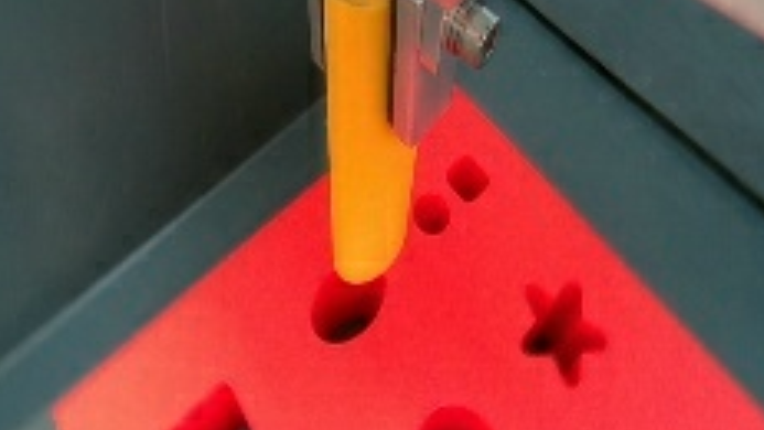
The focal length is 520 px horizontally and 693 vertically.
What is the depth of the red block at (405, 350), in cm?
22.5
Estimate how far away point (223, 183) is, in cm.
32.1
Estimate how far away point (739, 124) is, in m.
0.307
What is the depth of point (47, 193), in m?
0.258
